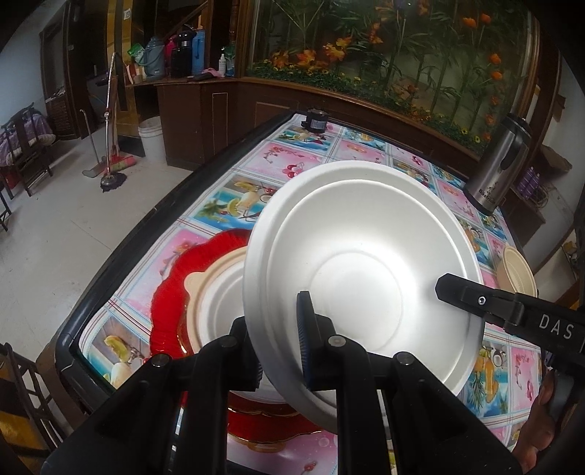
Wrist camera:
[INFO] further back: the surface at column 312, row 181 or the surface at column 231, row 225: the surface at column 231, row 225
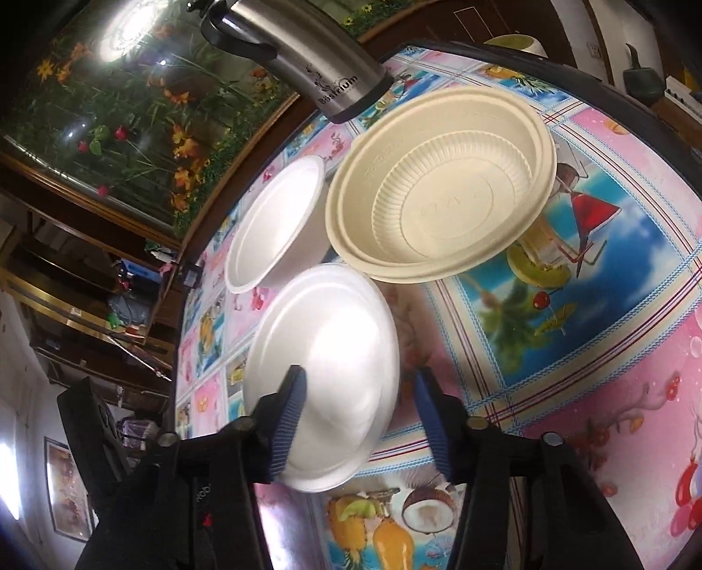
[INFO] further back: the surface at column 235, row 112 or the surface at column 429, row 278: the surface at column 235, row 112
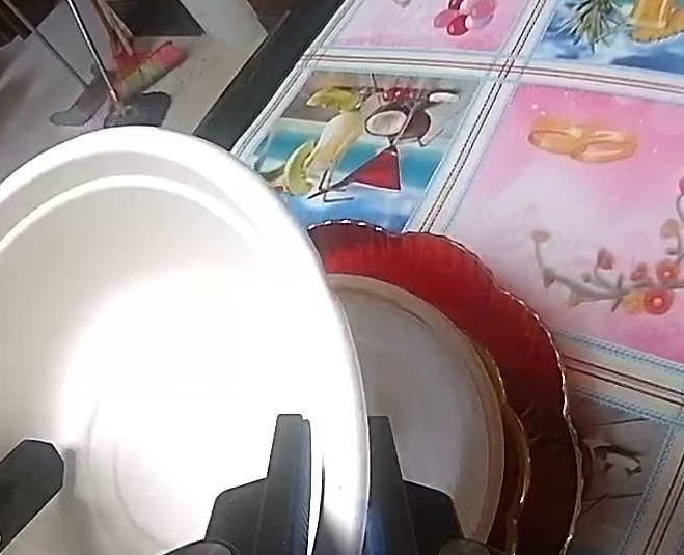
[INFO] further back: the surface at column 12, row 534 or the surface at column 19, row 403: the surface at column 19, row 403
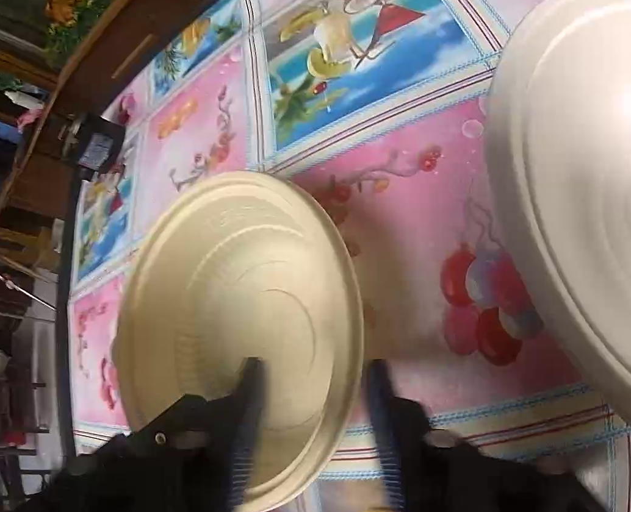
[INFO] further back: the surface at column 520, row 282 or the surface at column 471, row 495: the surface at column 520, row 282
